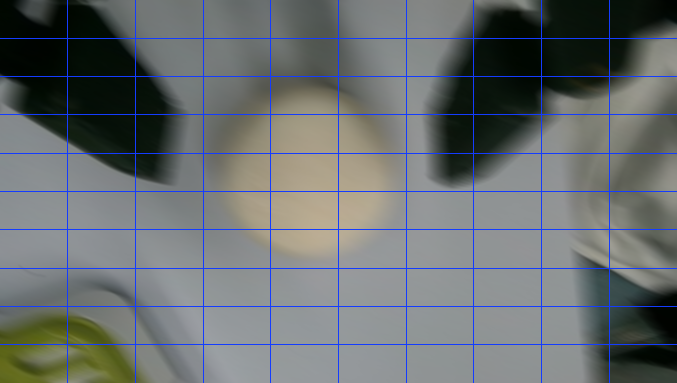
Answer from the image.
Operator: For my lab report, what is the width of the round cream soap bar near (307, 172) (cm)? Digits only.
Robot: 6.1
